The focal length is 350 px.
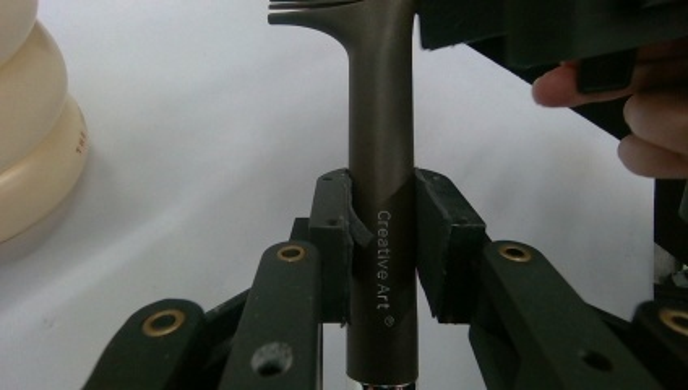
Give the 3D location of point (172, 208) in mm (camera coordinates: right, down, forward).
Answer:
(-83, 7, 170)

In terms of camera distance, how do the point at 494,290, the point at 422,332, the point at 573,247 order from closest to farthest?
the point at 494,290 → the point at 422,332 → the point at 573,247

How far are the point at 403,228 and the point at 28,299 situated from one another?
0.474 feet

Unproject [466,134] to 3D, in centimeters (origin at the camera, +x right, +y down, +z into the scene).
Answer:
(9.7, -4.8, 27.8)

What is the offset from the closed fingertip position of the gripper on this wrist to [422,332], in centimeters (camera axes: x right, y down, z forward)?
(2.9, 6.5, 6.0)

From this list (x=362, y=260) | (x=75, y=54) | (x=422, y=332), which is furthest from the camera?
(x=75, y=54)

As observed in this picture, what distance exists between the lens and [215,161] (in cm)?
19.4

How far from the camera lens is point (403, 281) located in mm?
85

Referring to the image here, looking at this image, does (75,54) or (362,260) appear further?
(75,54)

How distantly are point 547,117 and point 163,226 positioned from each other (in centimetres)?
33.6

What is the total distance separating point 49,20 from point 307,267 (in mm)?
265

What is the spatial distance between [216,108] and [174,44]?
6.5 cm

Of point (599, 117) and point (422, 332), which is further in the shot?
point (599, 117)

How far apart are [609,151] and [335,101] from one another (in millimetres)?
268

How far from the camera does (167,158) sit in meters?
0.186

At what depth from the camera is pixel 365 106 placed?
3.47 inches

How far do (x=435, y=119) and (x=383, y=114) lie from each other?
0.204 m

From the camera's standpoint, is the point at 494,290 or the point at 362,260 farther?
the point at 362,260

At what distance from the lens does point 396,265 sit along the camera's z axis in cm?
8.5

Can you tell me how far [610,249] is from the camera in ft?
0.819

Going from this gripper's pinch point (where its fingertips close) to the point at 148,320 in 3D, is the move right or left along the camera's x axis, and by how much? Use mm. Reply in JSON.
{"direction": "left", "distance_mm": 42}

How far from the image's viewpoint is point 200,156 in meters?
0.193

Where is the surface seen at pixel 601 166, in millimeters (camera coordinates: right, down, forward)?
(228, -25, 310)

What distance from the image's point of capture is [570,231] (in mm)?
248

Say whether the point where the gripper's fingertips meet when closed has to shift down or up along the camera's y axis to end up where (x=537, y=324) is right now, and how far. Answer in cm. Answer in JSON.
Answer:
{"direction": "down", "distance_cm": 1.7}

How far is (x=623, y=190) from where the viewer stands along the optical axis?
298 mm

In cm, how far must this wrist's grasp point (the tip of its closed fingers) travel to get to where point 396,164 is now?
2.8
